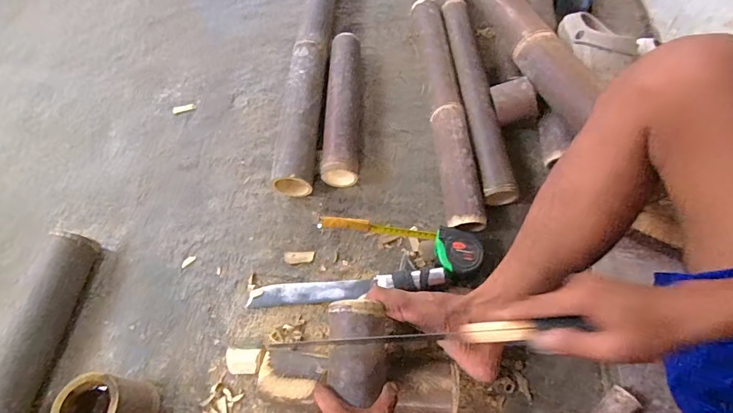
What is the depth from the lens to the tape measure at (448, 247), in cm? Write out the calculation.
Edges: (321, 216), (475, 272)
Real size across the view ≈ 28.0 cm
Apparent size = √((475 − 321)² + (272 − 216)²) = 164 px
Focal length ≈ 400 px
Distance = focal length × real size / apparent size = 400 × 28.0 / 164 = 68.3 cm
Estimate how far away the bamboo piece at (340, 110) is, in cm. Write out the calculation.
Edges: (350, 32), (337, 187)
Real size across the view ≈ 31.7 cm
Apparent size = √((350 − 337)² + (187 − 32)²) = 156 px
Distance = focal length × real size / apparent size = 400 × 31.7 / 156 = 81.3 cm
